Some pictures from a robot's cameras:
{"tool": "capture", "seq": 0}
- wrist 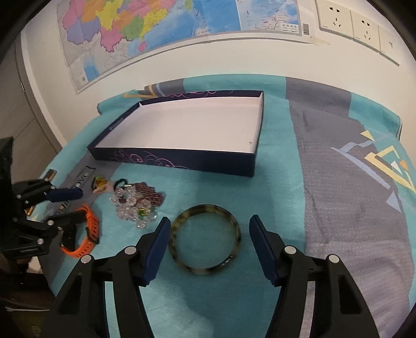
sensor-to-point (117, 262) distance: 6.3 cm
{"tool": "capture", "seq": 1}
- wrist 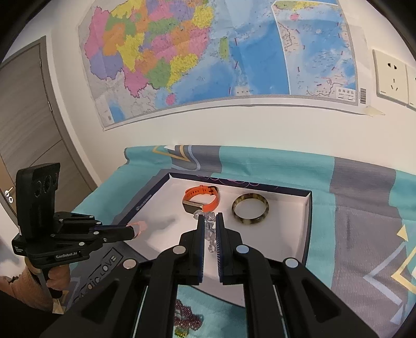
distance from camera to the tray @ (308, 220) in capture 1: 18.8 cm
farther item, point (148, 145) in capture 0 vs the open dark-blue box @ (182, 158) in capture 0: Point (148, 145) in capture 0
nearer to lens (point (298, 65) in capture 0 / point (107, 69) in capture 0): Point (298, 65) in capture 0
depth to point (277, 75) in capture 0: 28.2 cm
